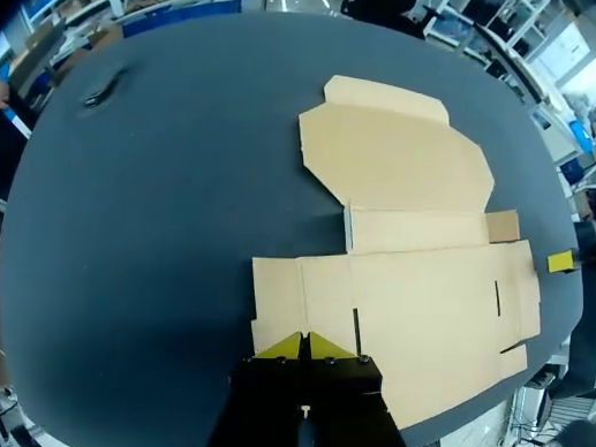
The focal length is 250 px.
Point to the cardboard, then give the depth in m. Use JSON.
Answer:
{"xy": [409, 265], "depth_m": 0.209}

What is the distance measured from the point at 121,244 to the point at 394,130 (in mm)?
314

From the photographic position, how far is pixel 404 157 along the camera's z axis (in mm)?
247

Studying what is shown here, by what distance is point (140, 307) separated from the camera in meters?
0.17

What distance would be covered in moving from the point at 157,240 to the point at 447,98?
456mm

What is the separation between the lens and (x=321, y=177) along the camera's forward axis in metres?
0.22

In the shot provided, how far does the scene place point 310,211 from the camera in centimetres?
21.3

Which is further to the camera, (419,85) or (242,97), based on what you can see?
(419,85)

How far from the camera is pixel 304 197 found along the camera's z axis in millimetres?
216

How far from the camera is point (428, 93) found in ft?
1.00

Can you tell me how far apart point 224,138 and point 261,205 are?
0.08 meters

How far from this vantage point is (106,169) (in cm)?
20.2

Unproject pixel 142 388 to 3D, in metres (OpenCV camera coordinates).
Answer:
(-0.140, 0.140, 0.143)

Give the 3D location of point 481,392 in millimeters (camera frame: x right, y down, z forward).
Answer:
(220, 194, 172)

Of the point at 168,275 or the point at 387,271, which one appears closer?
the point at 168,275

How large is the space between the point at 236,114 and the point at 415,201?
0.685 ft

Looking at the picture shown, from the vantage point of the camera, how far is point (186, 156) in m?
0.22

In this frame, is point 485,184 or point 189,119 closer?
point 189,119
